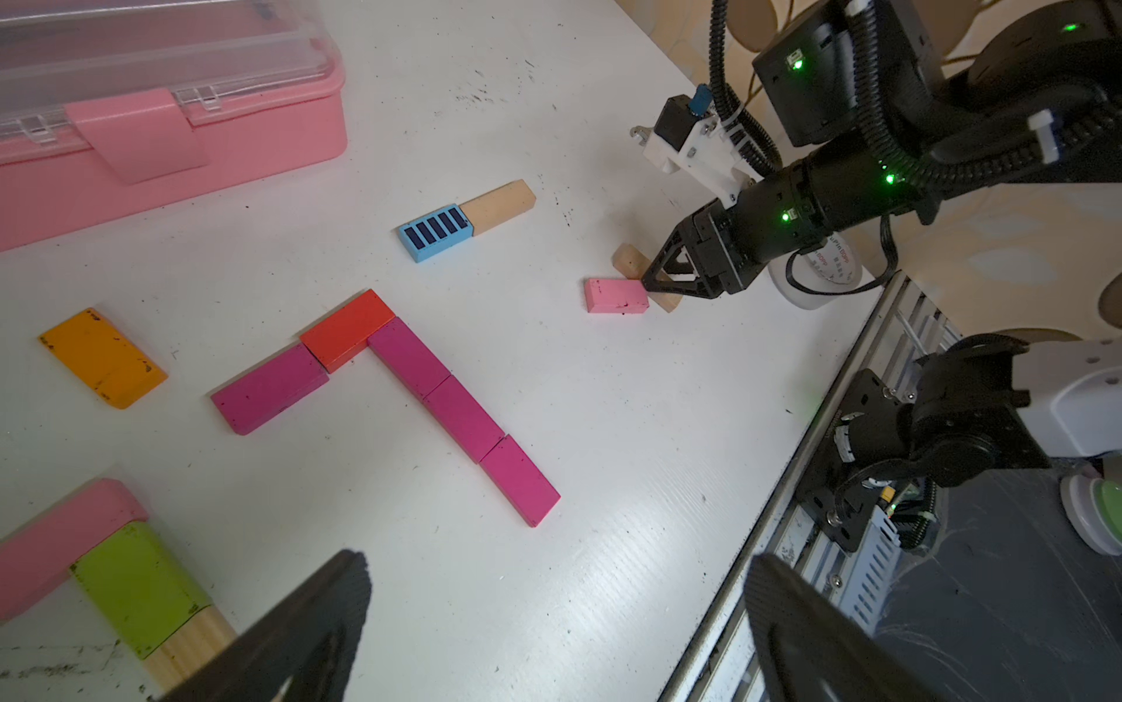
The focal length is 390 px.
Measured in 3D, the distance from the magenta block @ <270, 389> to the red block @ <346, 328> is 5.9 centimetres.
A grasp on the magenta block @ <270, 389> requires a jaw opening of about 3.4 centimetres.
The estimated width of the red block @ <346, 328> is 3.4 centimetres.
